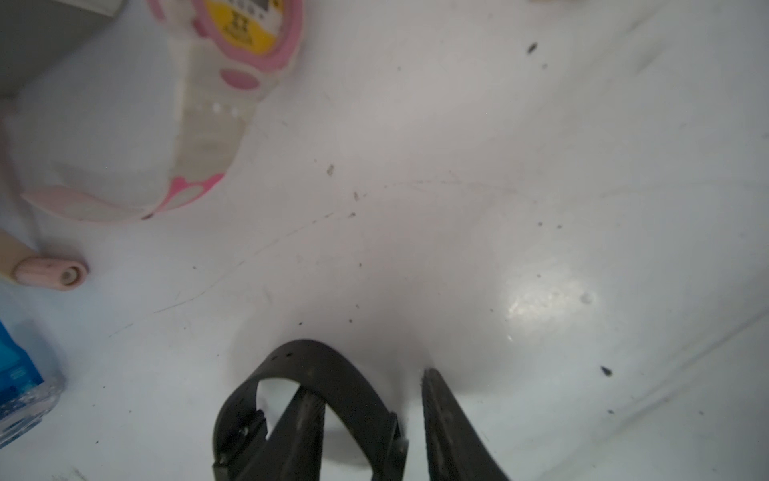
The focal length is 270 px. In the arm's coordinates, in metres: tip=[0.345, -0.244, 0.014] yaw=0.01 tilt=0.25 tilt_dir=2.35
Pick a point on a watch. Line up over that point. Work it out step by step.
Watch: at (307, 358)
Where the gripper would land: (382, 379)
Gap right in the image ≈ -0.025 m
Gap up in the image ≈ 0.011 m
Image right, in the arm's axes = (cos(yaw), sin(yaw)) = (cos(0.01), sin(0.01)) = (1.000, 0.010)
Image up, in the arm's axes = (-sin(yaw), cos(yaw)) = (-0.010, 1.000)
Move = gap right × image right + gap up × image up = -0.025 × (1.000, 0.010) + 0.011 × (-0.010, 1.000) = (-0.025, 0.011) m
Target = tip + move = (0.345, -0.244) + (-0.025, 0.011) = (0.320, -0.233) m
Length of the move = √((-0.025)² + 0.011²) = 0.027 m
Lined up already (within 0.02 m)? 0.027 ≥ 0.02, so no
